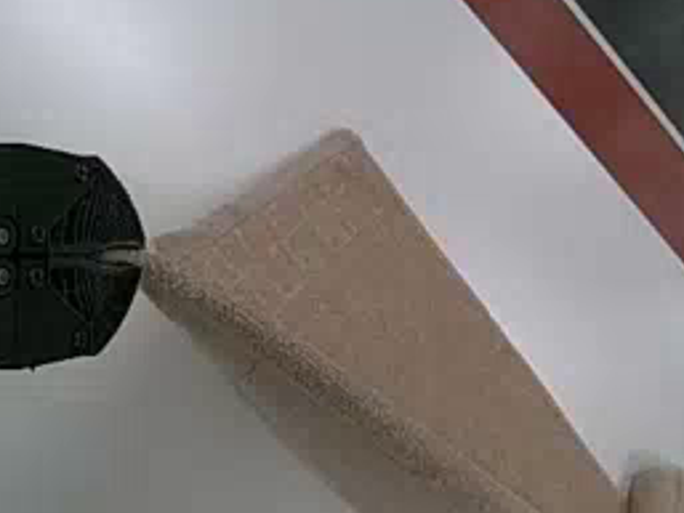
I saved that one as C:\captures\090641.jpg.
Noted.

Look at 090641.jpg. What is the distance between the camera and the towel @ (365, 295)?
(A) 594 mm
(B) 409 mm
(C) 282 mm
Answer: B
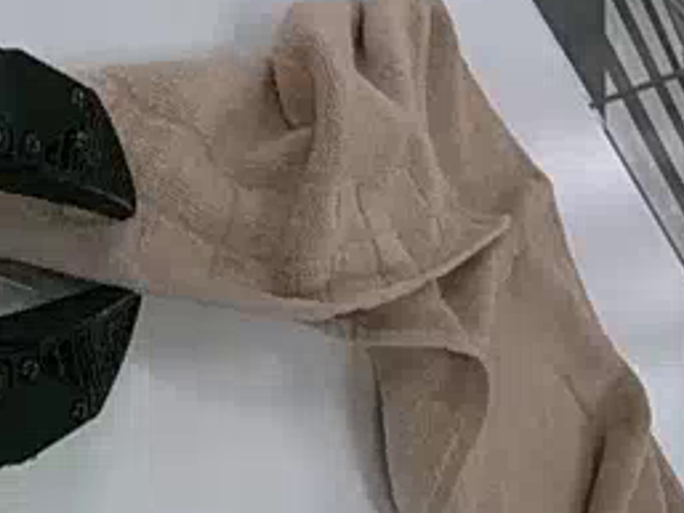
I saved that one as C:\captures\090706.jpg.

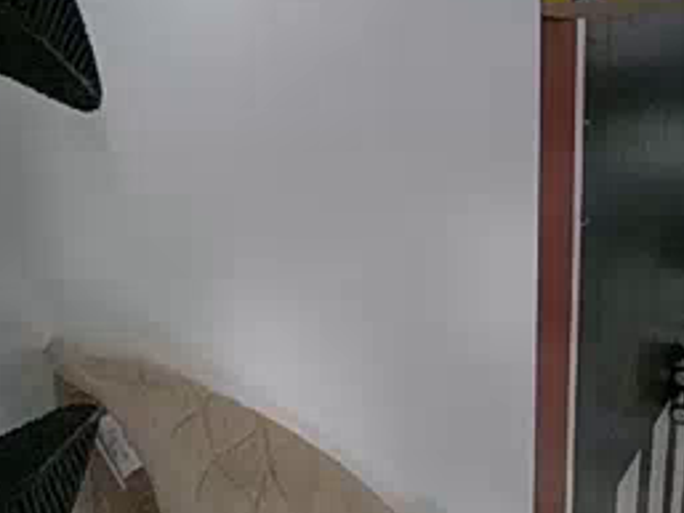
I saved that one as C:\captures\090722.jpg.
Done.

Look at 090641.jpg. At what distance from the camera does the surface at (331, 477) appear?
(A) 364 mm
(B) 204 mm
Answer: A
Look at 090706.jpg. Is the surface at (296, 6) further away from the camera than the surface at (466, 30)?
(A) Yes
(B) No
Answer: B
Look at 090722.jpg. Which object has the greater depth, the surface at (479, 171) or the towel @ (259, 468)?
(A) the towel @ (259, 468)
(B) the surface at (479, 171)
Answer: B
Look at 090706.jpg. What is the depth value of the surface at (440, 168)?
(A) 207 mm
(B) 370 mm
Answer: B
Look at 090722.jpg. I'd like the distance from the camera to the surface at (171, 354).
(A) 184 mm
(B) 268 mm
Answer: B
